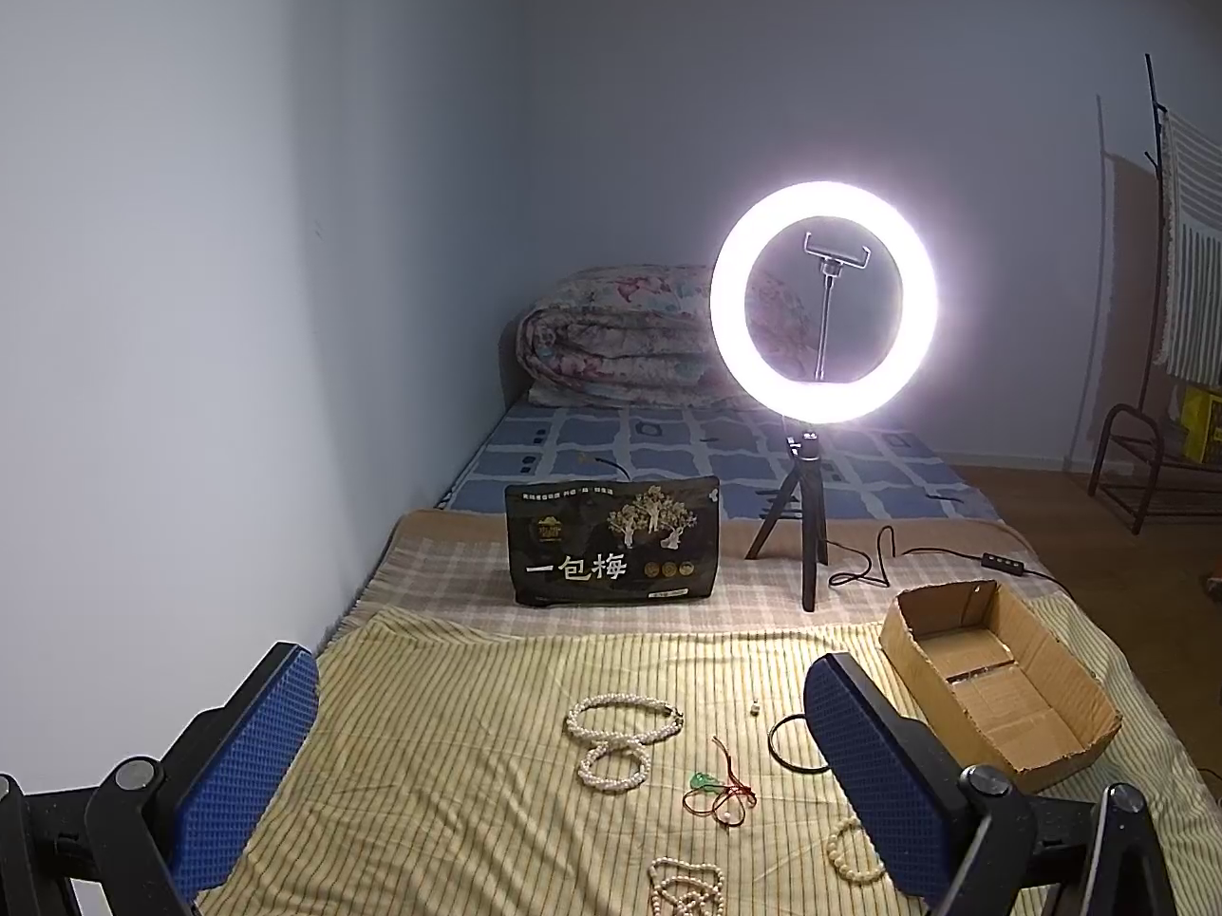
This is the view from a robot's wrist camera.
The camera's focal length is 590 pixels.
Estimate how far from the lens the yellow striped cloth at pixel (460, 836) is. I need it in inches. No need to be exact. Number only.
15
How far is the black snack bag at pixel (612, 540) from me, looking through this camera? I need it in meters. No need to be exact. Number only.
0.65
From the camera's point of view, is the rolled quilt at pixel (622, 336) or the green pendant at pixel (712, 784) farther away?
rolled quilt
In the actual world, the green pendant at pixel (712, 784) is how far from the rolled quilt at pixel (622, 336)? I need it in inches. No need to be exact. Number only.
43
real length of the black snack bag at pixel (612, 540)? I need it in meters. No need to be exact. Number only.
0.24
